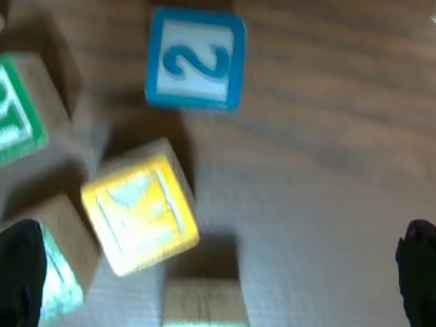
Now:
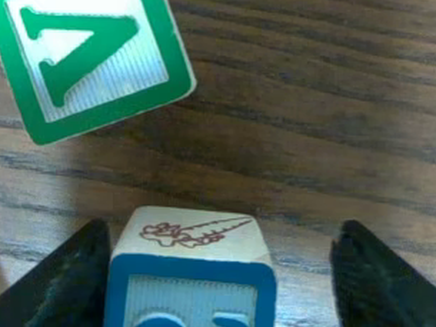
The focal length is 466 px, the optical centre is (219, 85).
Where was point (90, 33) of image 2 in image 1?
out of view
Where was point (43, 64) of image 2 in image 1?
out of view
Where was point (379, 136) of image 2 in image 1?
out of view
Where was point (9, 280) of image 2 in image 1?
[79, 66]
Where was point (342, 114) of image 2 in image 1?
out of view
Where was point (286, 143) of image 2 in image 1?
out of view
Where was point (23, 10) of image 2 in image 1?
out of view
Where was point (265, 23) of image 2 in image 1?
out of view
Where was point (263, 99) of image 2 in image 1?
out of view
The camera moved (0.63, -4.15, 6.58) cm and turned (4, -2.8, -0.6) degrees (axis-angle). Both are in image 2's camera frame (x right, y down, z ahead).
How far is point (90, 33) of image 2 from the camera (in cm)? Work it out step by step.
Same point in image 1: out of view, so can't triangulate
Depth ≈ 8.0 cm
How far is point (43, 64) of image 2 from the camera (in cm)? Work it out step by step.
Same point in image 1: out of view, so can't triangulate
Depth ≈ 7.9 cm
